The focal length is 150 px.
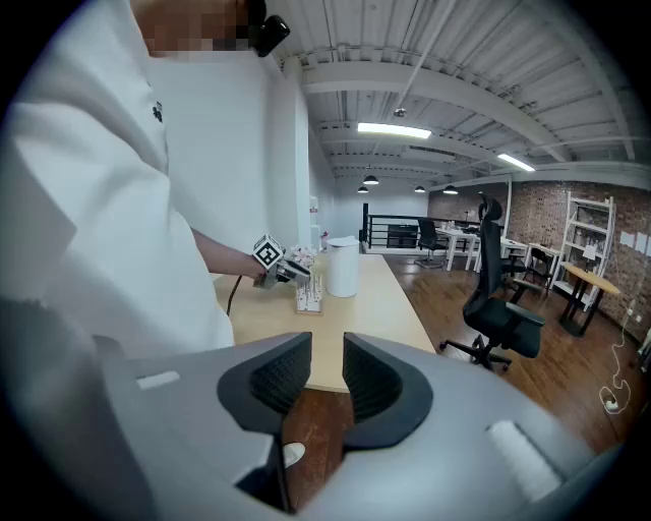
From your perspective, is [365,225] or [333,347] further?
[365,225]

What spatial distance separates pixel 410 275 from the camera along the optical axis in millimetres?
2507

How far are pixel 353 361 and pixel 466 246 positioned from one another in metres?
4.671

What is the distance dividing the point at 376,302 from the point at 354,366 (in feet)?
1.727

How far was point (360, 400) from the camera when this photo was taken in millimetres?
79

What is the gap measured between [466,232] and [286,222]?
336.3 centimetres

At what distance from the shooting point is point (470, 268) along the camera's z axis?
8.419 feet

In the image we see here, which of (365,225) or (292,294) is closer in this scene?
(292,294)

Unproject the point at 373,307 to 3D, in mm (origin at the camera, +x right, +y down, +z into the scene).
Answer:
(174, 183, 548)

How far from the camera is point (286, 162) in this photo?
1.286 metres

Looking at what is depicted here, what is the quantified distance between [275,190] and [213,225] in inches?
31.15

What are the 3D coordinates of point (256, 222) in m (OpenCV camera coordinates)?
(-0.570, -0.296, 1.164)

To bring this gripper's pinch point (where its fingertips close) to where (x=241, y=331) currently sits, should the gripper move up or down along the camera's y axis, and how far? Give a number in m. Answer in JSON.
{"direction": "down", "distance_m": 0.174}

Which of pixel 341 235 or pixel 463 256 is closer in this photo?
pixel 463 256

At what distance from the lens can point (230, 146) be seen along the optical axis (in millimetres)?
758

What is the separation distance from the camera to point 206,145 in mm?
583

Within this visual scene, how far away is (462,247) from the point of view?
10.390ft

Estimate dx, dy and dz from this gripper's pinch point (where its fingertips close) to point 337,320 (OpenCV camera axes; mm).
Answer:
(40, 150, 384)

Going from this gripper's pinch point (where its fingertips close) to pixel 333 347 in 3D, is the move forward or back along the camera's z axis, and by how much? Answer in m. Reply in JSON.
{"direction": "forward", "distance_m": 0.276}

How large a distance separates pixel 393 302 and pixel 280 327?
1.407 ft

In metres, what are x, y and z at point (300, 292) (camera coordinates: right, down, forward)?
(-0.091, 0.115, 0.513)

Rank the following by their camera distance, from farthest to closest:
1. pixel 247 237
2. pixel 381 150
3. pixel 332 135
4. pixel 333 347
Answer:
pixel 381 150, pixel 332 135, pixel 247 237, pixel 333 347

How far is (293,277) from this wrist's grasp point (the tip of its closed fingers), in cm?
37.9

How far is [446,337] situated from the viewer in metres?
1.151

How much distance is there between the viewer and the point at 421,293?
1928 mm

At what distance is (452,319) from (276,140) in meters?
2.593

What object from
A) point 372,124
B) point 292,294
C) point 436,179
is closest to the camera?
point 292,294
